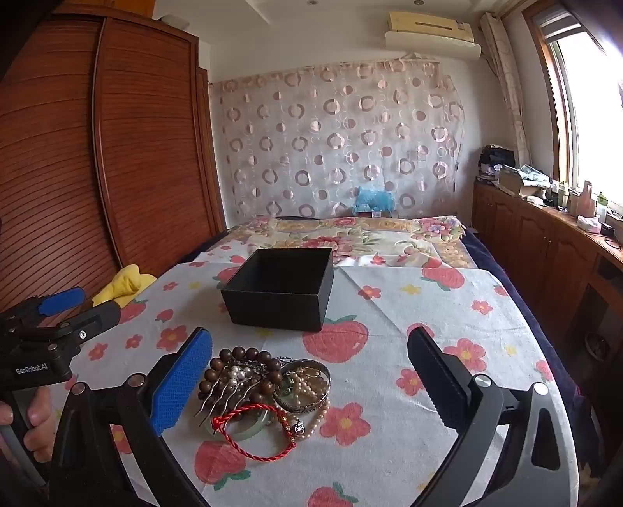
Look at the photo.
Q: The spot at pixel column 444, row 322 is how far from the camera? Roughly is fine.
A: 11 in.
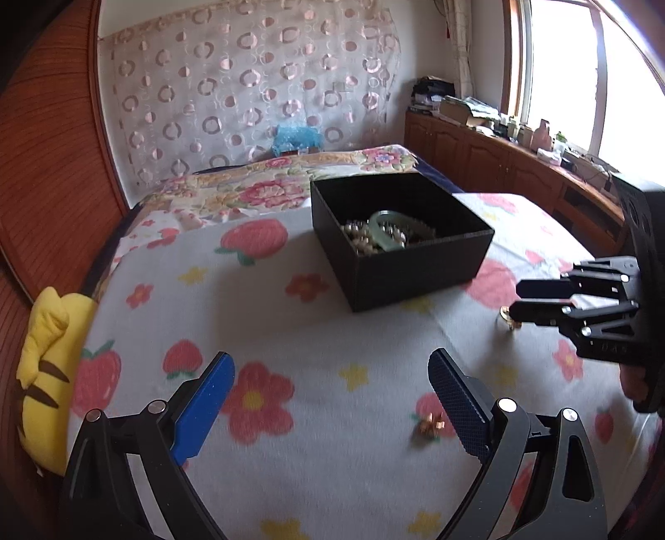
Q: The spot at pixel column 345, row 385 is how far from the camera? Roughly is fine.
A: 6 in.
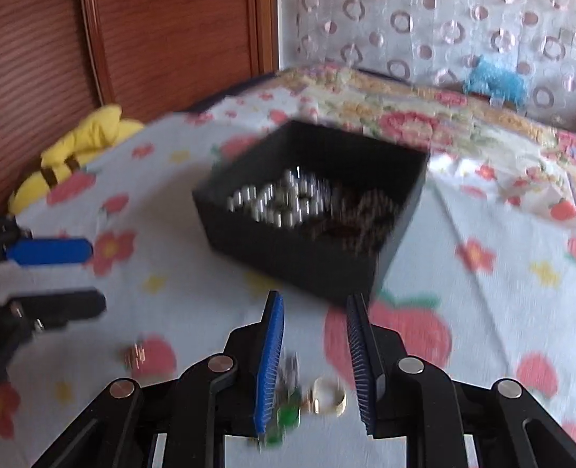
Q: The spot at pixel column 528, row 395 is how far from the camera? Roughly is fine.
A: 2 in.
